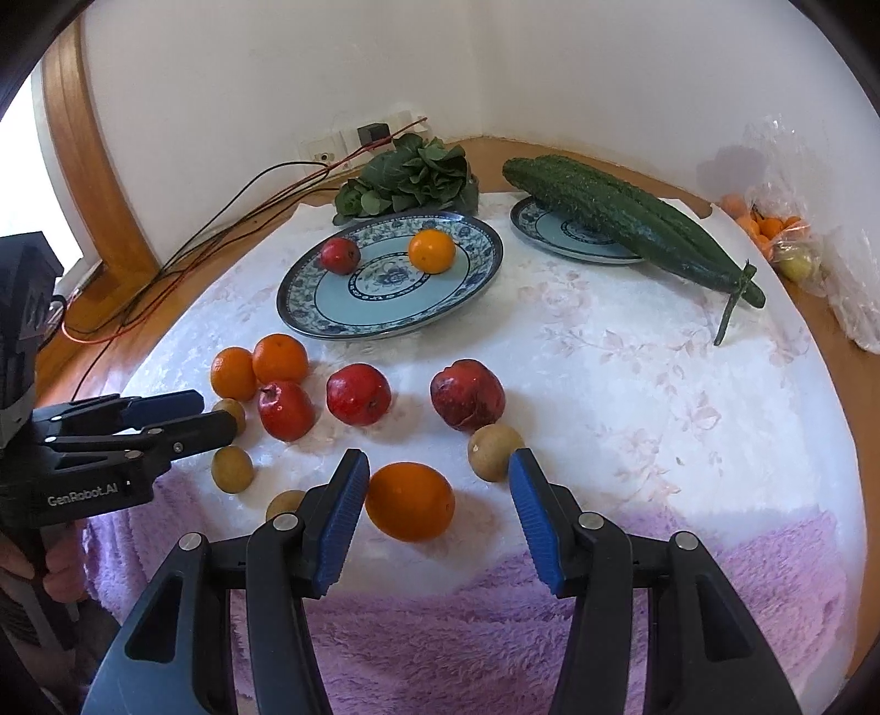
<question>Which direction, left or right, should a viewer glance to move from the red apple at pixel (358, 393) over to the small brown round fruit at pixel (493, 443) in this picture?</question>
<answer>Right</answer>
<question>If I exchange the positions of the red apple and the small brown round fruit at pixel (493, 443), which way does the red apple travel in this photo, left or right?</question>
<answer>Right</answer>
